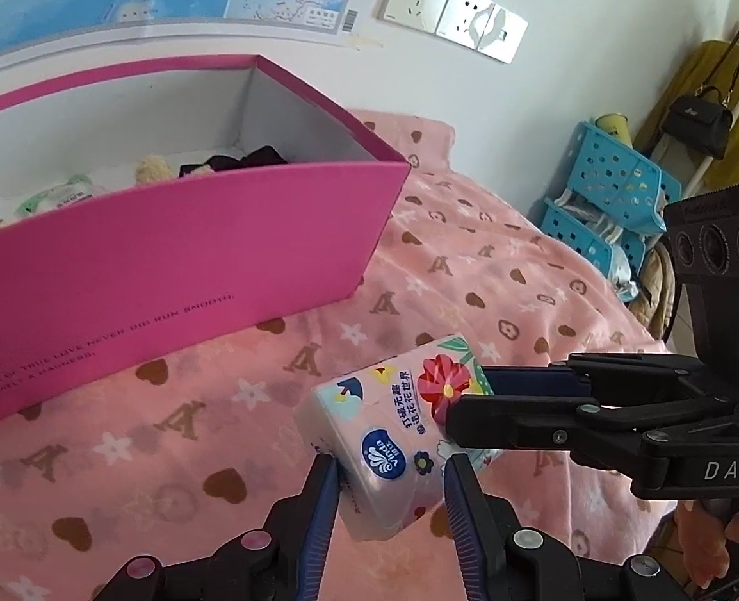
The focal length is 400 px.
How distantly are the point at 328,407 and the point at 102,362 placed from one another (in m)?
0.14

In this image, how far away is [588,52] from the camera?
561 millimetres

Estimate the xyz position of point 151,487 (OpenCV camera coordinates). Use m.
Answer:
(-0.099, 0.079, 0.142)

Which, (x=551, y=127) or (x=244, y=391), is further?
(x=551, y=127)

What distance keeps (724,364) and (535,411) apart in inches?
3.99

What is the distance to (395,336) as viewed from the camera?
254 mm

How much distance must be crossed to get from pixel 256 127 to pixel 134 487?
31.7 centimetres

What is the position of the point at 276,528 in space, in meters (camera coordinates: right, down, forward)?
(-0.022, 0.052, 0.078)

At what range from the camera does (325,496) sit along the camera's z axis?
9.4 cm

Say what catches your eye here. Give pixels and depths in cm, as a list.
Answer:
- pink blanket (72, 491): 12.5 cm

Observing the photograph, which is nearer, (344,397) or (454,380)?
(344,397)

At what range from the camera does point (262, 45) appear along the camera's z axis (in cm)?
33.7

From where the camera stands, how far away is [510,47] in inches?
18.96

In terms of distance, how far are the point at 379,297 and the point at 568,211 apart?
708 mm

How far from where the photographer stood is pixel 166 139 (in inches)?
12.68

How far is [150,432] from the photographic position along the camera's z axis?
6.36 inches

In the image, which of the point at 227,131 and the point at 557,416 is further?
the point at 227,131

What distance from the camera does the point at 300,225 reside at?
0.19 meters
